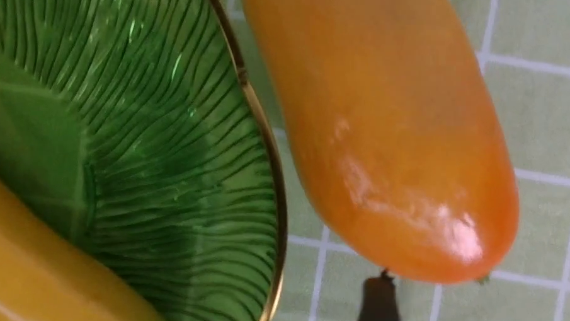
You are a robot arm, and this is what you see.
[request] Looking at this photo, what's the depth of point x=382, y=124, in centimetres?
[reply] 17.2
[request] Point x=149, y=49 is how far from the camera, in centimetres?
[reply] 21.3
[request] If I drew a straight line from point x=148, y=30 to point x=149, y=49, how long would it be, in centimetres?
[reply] 0.7
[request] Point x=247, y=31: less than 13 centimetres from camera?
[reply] No
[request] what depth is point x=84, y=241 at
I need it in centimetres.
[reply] 22.8
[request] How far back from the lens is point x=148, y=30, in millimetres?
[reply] 209
